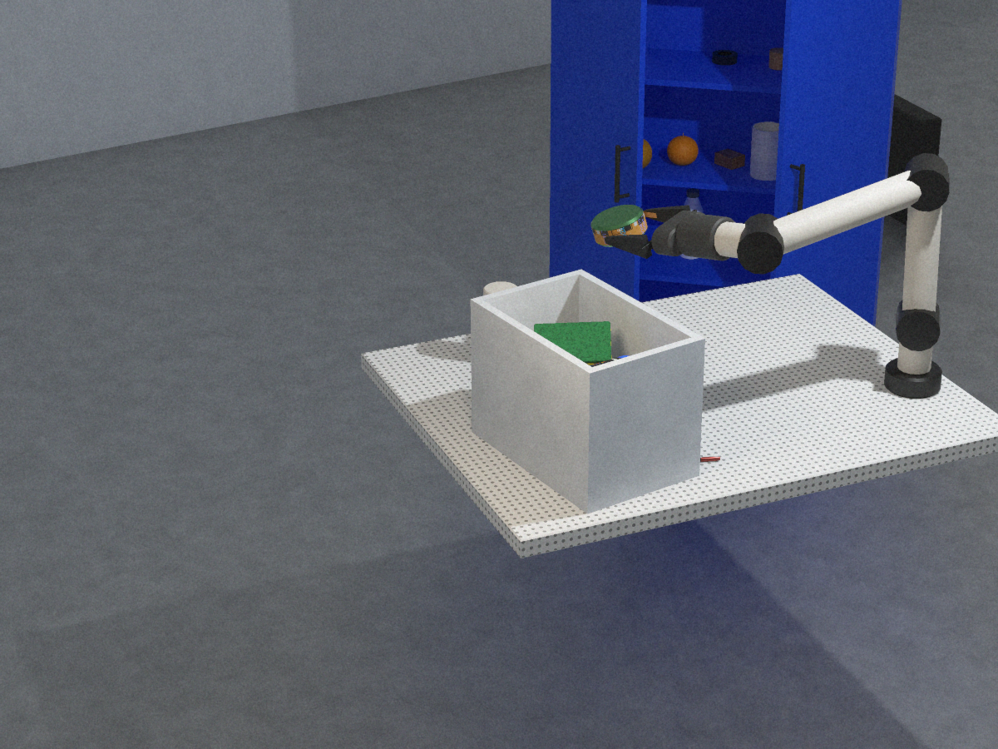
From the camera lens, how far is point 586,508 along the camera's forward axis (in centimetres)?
290.6

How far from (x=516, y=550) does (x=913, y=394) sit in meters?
0.747

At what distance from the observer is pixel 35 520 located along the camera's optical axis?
13.986ft

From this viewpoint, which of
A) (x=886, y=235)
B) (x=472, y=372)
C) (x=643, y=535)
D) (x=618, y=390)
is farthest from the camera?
(x=886, y=235)

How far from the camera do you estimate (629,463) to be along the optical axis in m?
2.919

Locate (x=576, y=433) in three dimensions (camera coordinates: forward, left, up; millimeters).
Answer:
(2879, -108, -82)

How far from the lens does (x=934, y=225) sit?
312.0cm

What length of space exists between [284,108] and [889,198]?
3768 millimetres

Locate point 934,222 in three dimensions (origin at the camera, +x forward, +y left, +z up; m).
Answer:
(3.118, -0.656, 0.229)

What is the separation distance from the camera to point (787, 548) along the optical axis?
4146 millimetres

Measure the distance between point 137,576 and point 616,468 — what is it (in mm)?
1475

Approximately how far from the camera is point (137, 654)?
150.26 inches

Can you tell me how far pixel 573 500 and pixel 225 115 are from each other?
12.454 feet

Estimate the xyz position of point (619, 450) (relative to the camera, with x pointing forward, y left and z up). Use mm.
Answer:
(2897, -168, -107)

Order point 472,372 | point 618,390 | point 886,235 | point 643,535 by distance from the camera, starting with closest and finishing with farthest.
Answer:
point 618,390 → point 472,372 → point 643,535 → point 886,235

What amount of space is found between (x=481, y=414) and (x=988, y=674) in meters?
1.220

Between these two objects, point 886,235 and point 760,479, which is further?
point 886,235

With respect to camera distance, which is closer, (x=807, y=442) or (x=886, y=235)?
(x=807, y=442)

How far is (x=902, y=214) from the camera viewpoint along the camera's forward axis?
5.696m

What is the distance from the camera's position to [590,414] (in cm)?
284.1

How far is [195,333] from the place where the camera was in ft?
16.689

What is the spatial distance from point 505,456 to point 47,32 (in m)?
3.466
